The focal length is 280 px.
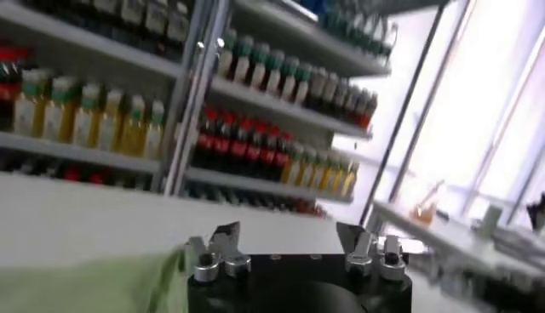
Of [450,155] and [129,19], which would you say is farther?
[450,155]

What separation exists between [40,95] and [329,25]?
1139 millimetres

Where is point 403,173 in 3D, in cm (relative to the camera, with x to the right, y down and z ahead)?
(115.2, 10.8, 246.8)

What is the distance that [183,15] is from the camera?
97.8 cm

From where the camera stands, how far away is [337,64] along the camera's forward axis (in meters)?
1.481

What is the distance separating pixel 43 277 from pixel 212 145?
0.840m

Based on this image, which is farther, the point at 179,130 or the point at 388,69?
the point at 388,69

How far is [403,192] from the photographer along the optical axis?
2.539 meters

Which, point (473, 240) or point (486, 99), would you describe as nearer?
point (473, 240)

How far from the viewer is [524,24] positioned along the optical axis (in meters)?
2.543

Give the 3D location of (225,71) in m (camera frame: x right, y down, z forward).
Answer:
(-0.183, -0.346, 1.083)

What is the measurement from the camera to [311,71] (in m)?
1.261

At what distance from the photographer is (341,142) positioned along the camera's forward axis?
5.994ft

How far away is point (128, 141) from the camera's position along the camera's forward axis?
0.982 metres

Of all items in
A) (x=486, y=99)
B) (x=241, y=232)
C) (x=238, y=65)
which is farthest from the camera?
(x=486, y=99)

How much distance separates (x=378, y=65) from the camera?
1.416 meters

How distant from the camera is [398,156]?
8.000 ft

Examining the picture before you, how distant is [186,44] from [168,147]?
1.225 ft

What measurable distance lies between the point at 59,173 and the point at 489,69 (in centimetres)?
327.5

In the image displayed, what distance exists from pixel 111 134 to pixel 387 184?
2210 mm

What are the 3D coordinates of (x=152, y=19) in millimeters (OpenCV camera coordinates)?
(-407, -478, 941)

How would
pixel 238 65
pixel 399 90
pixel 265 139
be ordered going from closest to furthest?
pixel 238 65
pixel 265 139
pixel 399 90

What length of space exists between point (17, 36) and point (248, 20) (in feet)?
2.859
